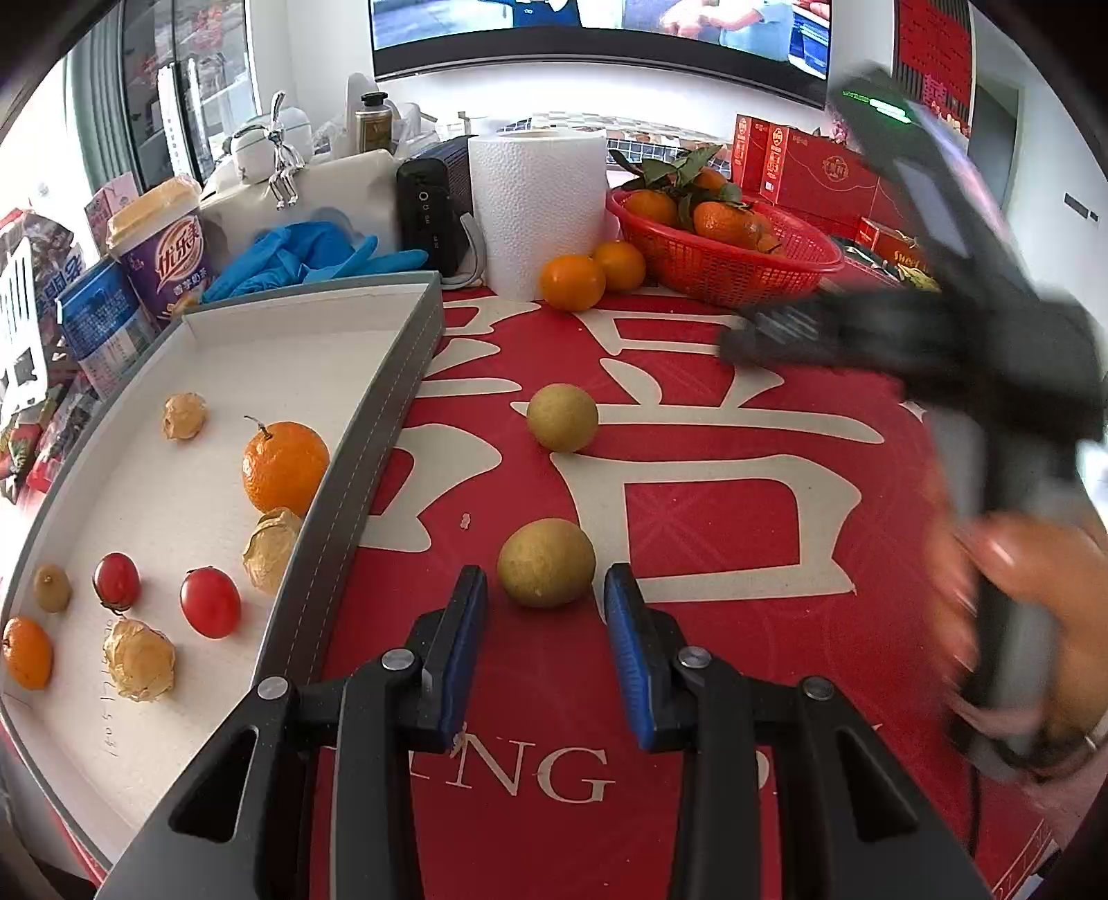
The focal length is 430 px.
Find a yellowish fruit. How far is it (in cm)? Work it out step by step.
Pixel: (548, 563)
Edge pixels: (499, 579), (592, 548)
Span in the image = √((592 - 499)² + (579 - 548)²) = 98 px
Real span ≈ 2.7 cm
Distance from the camera = focal length × real span / span in the image = 430 × 2.7 / 98 = 11.8 cm
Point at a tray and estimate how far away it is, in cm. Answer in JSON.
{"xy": [282, 354], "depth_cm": 20.8}
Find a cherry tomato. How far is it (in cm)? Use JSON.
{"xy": [209, 595], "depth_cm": 10.0}
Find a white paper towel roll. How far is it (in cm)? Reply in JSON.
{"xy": [540, 185], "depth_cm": 18.7}
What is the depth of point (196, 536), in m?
0.13
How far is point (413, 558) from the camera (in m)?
0.13
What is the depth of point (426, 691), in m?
0.07
